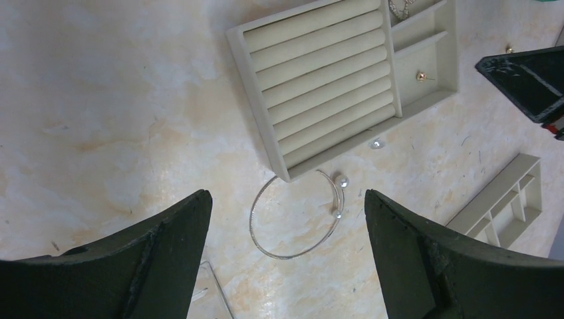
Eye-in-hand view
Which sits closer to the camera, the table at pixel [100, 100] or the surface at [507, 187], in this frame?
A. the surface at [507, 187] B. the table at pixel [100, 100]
B. the table at pixel [100, 100]
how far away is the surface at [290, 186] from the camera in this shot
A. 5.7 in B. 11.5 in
B. 11.5 in
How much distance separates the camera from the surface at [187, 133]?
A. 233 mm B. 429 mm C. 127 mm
A. 233 mm
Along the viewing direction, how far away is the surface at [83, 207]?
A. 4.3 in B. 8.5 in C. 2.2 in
B. 8.5 in
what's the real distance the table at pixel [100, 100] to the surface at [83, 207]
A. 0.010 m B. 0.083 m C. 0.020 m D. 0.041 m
B. 0.083 m
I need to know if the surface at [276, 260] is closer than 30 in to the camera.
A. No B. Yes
B. Yes
